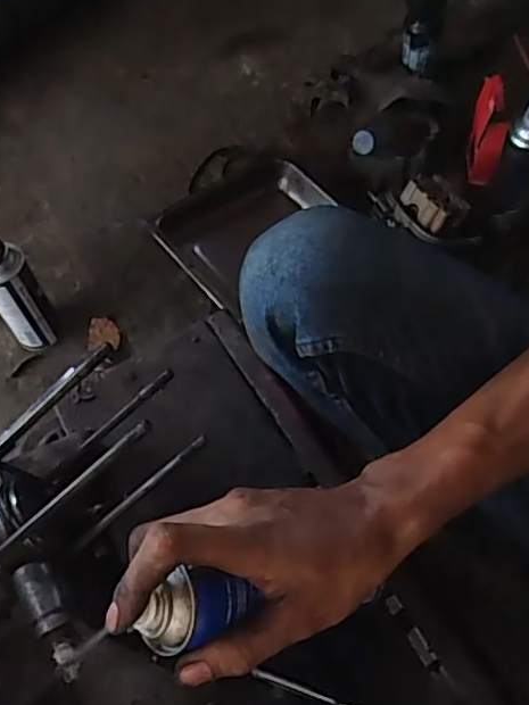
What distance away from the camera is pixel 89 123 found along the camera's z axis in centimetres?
117.8

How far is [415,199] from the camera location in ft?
2.839

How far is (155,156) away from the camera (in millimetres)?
1082

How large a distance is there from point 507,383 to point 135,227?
750 millimetres

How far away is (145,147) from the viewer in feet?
3.554

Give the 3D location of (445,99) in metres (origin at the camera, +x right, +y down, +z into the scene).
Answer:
(0.280, -0.391, 1.022)

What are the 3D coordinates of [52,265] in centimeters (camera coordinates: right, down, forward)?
(-33.5, -13.7, 103.5)

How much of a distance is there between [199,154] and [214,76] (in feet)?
0.632

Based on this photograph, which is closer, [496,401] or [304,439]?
[496,401]

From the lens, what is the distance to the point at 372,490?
1.206 feet

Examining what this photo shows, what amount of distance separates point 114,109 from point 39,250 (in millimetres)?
275

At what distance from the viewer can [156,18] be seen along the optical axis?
140.2cm

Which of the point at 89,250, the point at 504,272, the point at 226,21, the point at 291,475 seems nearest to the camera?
the point at 291,475

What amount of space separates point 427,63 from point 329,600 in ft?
3.225

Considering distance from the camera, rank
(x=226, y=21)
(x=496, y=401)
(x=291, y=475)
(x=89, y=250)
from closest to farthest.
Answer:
(x=496, y=401)
(x=291, y=475)
(x=89, y=250)
(x=226, y=21)

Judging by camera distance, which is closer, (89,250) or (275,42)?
(89,250)

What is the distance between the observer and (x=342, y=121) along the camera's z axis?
1054 millimetres

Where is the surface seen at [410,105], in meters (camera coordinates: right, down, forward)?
(0.224, -0.379, 1.015)

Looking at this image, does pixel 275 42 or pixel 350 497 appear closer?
pixel 350 497

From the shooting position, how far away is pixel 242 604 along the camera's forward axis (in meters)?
0.324

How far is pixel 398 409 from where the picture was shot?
463 millimetres

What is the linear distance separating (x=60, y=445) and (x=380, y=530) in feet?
0.890

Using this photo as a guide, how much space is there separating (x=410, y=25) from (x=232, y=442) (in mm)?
816
